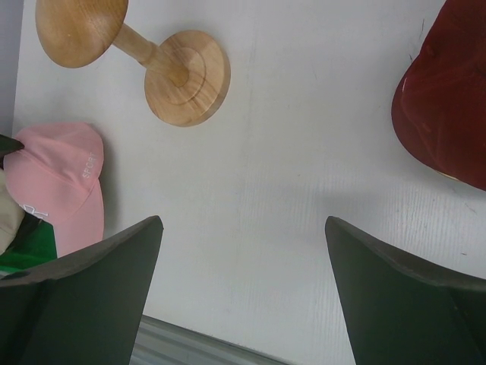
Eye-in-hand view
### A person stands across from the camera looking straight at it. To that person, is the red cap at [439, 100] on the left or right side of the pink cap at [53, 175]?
left

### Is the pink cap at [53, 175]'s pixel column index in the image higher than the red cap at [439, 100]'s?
no

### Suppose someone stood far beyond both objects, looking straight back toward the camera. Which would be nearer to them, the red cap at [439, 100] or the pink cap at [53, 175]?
the pink cap

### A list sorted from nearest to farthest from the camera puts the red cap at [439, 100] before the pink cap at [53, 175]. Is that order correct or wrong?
correct

